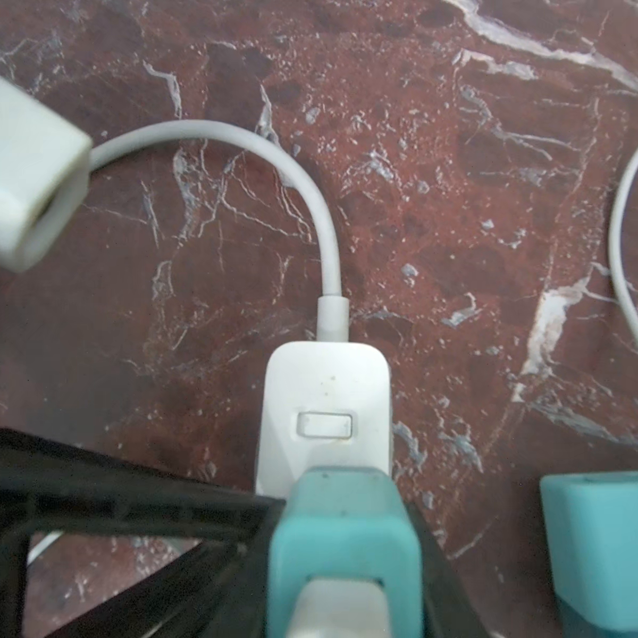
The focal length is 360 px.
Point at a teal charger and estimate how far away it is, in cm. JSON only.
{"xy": [623, 521], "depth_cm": 9.9}
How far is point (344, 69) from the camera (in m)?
0.175
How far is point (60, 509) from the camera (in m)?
0.066
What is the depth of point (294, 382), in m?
0.113
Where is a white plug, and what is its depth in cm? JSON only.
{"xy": [326, 415], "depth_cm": 11.0}
